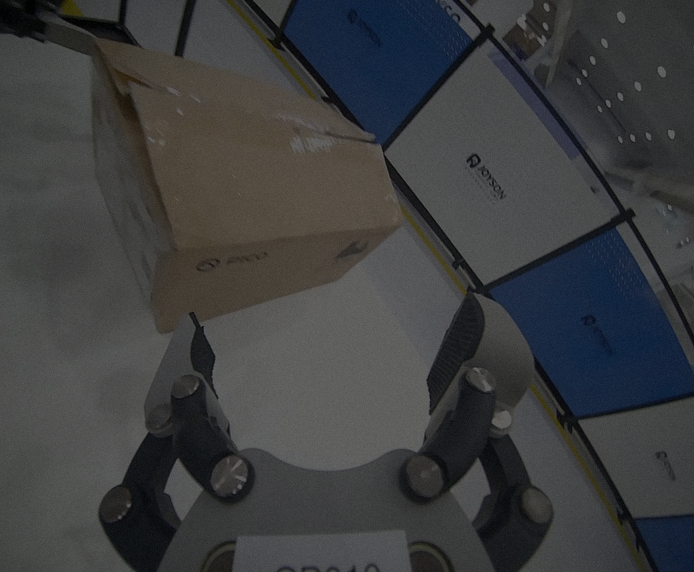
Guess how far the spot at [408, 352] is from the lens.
~51.6 cm
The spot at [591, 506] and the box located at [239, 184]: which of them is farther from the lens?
the spot at [591, 506]
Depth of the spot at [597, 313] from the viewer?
~188.6 cm
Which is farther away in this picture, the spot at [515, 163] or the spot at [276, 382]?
the spot at [515, 163]
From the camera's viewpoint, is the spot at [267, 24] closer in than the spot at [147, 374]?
no
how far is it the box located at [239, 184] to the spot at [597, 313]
~265.7 cm
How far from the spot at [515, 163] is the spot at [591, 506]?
~289.7 cm
